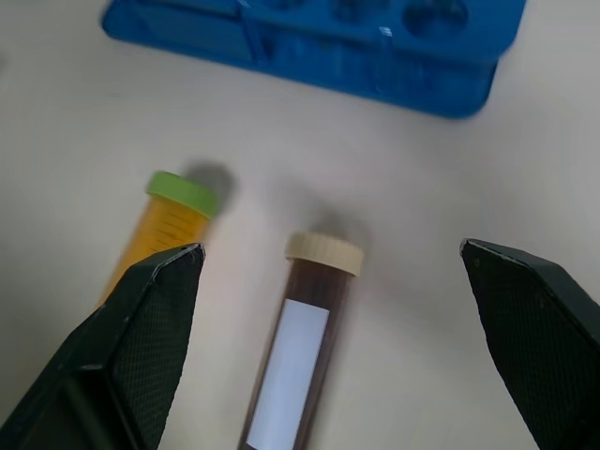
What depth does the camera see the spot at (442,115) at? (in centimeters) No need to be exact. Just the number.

19

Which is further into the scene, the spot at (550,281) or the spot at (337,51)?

spot at (337,51)

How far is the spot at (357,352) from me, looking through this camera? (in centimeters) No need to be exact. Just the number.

16

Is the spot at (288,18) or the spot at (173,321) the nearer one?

spot at (173,321)

